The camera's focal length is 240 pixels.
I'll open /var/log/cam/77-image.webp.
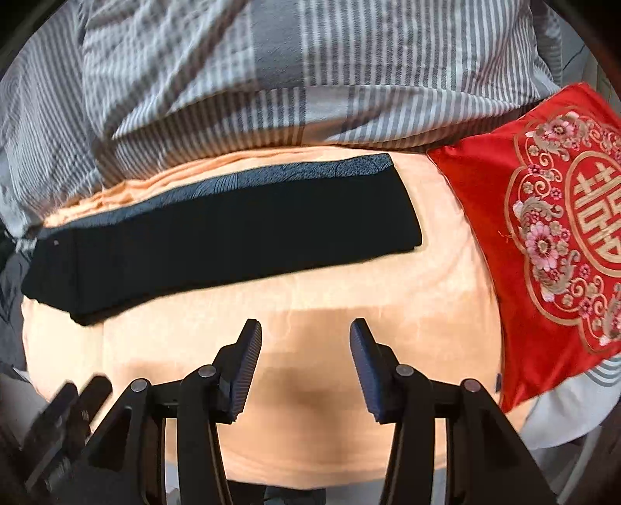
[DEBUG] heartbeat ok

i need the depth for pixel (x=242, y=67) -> The camera is 20 centimetres from pixel (x=242, y=67).
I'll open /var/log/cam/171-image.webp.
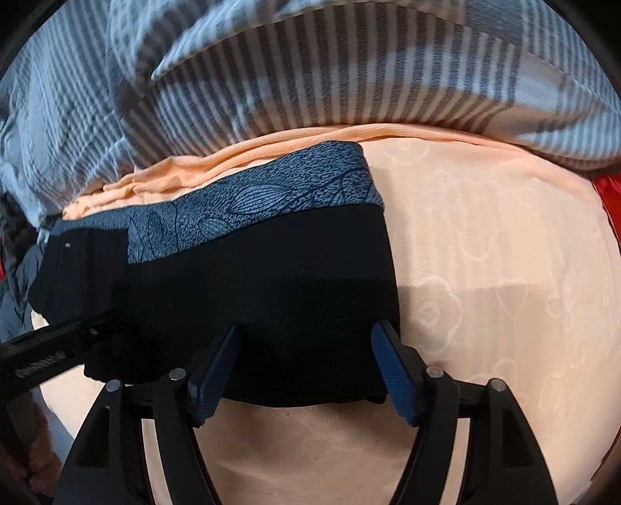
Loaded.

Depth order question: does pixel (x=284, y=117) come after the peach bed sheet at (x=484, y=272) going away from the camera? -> yes
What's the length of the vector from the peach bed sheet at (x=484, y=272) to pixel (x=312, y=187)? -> That's roughly 14 centimetres.
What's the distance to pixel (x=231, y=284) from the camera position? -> Approximately 14 centimetres.
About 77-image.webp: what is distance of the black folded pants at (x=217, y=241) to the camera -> 29 centimetres.
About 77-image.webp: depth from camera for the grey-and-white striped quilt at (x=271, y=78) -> 22 centimetres.
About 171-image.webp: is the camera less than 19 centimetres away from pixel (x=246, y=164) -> no
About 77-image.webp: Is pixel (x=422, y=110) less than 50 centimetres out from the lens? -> yes
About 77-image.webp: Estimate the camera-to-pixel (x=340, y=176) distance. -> It's about 30 centimetres away.
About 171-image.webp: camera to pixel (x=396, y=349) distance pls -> It's about 9 centimetres away.
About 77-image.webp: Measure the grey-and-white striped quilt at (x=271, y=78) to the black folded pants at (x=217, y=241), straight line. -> The distance is about 22 centimetres.
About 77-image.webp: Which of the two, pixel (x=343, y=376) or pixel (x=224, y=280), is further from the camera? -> That's pixel (x=224, y=280).
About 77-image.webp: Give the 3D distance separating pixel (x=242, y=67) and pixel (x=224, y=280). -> Straight line: 26 centimetres.
